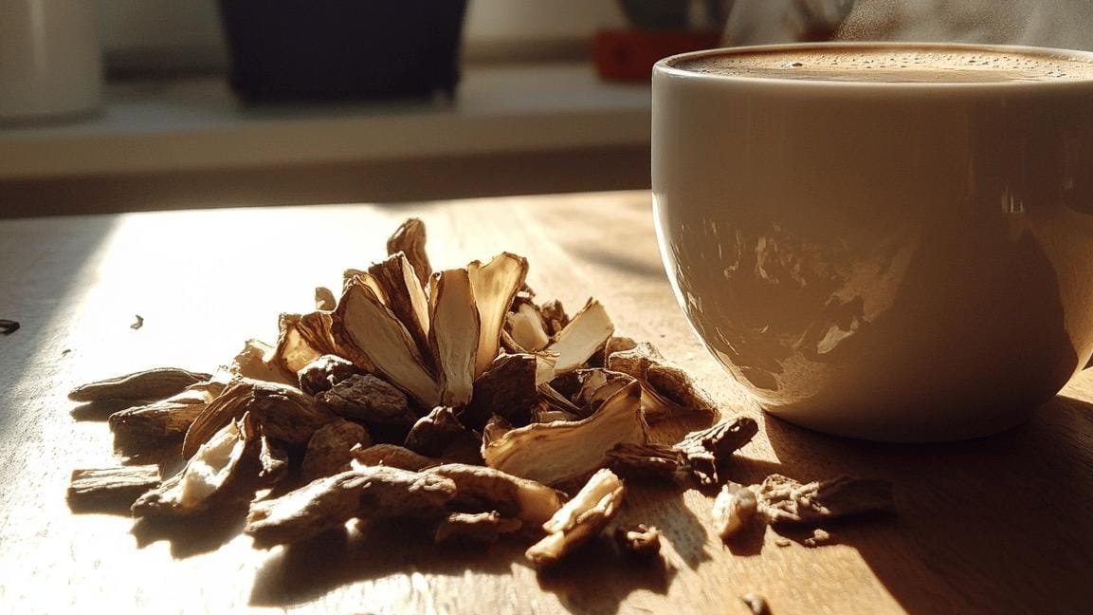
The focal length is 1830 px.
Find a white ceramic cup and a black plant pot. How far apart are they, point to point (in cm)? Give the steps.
White ceramic cup: pixel (933, 231), depth ≈ 32.7 cm
Black plant pot: pixel (341, 9), depth ≈ 83.5 cm
Offset in the image plane ≈ 22.5 cm
Depth offset = 83.5 - 32.7 = 50.8 cm
Total distance = √(offset in the image plane² + depth offset²) = √(22.5² + 50.8²) = 55.6 cm
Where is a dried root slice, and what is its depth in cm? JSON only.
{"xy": [347, 503], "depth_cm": 31.1}
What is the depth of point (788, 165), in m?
0.332
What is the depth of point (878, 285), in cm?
33.2
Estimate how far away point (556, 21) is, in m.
1.062
